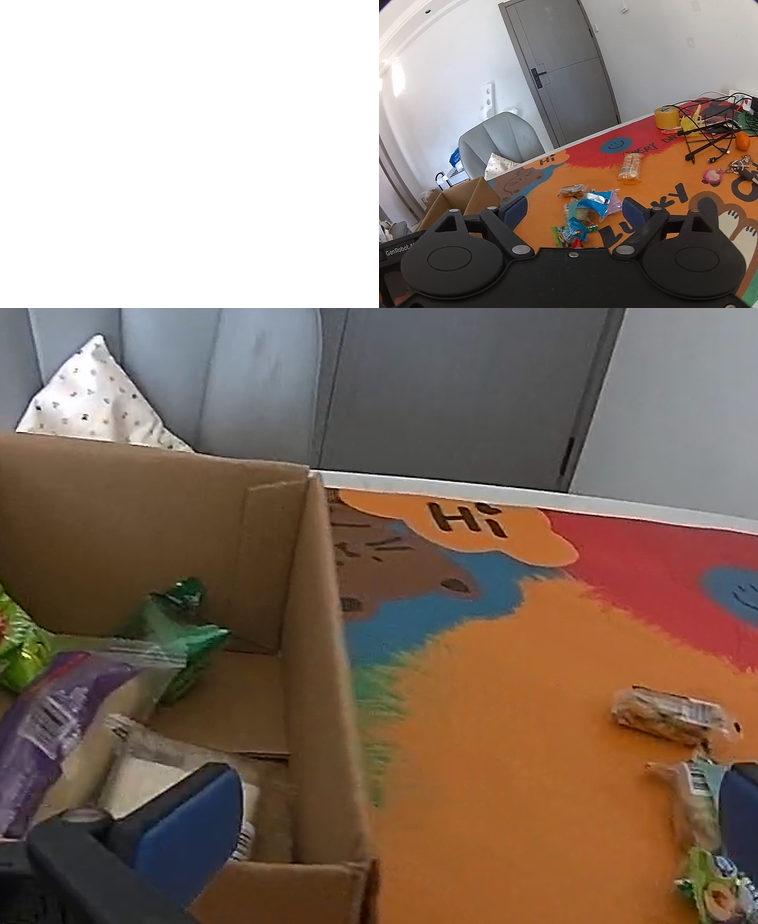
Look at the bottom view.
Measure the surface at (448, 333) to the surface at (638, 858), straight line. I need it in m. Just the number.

1.812

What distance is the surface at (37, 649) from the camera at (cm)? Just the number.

30.3

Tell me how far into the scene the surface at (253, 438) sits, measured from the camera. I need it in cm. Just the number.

95.8

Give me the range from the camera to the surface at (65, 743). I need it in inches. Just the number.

10.0

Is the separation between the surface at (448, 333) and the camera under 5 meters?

Yes.

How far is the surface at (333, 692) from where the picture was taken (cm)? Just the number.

22.0

